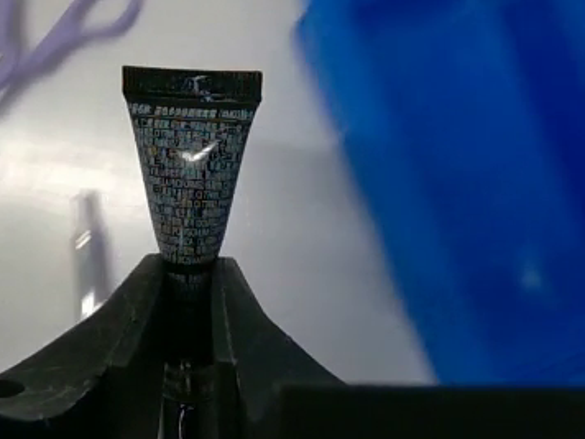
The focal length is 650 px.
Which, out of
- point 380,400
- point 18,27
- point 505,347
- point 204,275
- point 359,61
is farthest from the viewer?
point 505,347

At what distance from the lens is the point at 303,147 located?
293 millimetres

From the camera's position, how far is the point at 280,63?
0.291 meters

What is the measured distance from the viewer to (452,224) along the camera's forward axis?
298 millimetres

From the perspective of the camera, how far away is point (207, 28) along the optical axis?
11.35 inches

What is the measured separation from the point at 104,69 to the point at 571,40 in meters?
0.194

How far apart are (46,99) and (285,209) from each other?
0.394 ft

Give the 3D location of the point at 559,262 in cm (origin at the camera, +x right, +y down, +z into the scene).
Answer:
(11.7, 1.8, 30.1)

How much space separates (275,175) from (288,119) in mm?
26

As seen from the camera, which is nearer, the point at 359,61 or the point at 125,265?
the point at 359,61

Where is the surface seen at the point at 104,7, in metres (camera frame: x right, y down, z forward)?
(-0.086, -0.097, 0.284)

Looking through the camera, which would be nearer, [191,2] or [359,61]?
[359,61]

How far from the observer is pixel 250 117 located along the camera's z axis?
0.393ft

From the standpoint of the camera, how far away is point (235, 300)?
114 millimetres

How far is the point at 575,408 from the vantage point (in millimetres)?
35

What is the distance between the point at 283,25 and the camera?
291mm

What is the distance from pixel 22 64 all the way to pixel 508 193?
227 millimetres

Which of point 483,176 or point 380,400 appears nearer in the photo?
point 380,400

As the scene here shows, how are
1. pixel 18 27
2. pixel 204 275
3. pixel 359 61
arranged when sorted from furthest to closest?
pixel 18 27 → pixel 359 61 → pixel 204 275

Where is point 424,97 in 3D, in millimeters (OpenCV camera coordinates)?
(59, -55, 296)

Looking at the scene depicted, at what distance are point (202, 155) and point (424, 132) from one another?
19.4 centimetres

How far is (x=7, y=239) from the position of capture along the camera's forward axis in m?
0.283

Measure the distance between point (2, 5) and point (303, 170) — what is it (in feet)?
0.518
